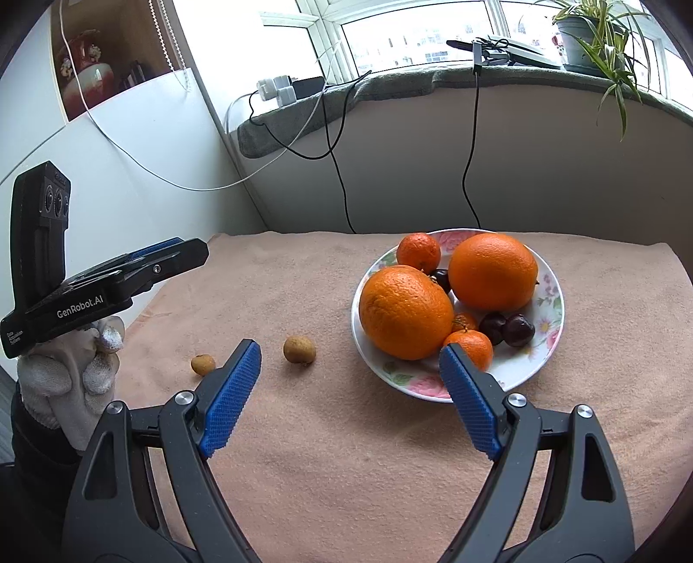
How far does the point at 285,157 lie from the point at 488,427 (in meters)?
0.54

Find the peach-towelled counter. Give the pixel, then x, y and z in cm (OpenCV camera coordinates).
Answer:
[304,455], at (-3.3, 13.6, 16.3)

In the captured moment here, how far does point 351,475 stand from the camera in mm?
144

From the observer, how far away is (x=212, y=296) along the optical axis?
0.36 metres

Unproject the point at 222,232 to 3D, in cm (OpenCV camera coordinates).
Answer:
(-28.5, -9.3, 55.3)

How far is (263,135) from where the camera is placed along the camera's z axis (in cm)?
46.9

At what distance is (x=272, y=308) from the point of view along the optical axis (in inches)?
11.96

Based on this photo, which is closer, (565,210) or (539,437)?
(539,437)

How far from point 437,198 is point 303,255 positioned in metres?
0.24

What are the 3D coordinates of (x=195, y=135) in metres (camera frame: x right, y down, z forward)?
(-0.327, -0.297, 0.449)

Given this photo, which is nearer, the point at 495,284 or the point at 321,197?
the point at 495,284

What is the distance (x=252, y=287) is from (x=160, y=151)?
35.2 cm

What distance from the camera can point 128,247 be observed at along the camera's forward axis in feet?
1.17

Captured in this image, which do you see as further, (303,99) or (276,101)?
(276,101)

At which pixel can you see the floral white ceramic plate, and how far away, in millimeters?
(549, 303), 167 millimeters

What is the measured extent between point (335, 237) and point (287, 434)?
26.7 centimetres

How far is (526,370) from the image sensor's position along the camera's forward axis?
0.14 meters

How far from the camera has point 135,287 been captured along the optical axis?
110 mm

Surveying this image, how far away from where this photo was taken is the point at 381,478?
0.451 ft
